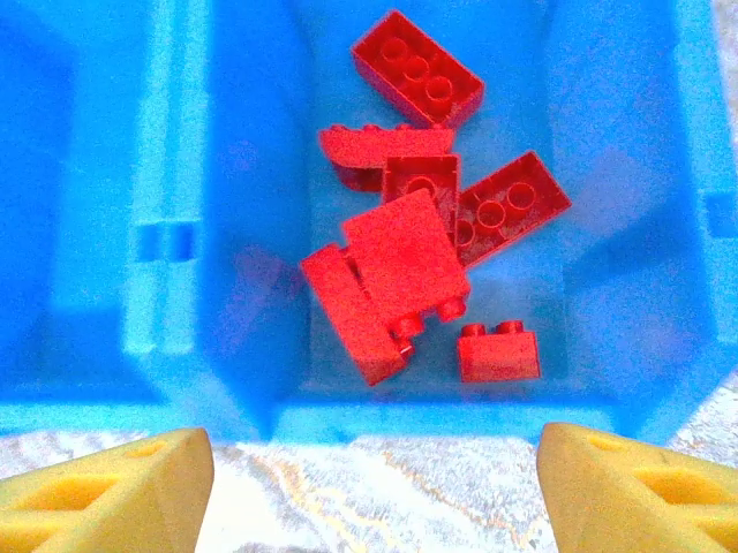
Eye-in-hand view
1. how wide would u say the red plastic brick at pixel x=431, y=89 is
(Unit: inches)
1.4 in wide.
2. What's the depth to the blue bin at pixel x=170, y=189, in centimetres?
Looks like 13.1 cm.
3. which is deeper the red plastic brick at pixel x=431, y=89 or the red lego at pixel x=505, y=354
It would be the red plastic brick.
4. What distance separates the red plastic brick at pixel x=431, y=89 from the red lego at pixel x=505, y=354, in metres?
Estimated: 0.134 m.
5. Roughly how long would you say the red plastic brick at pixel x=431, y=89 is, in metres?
My estimate is 0.067 m.
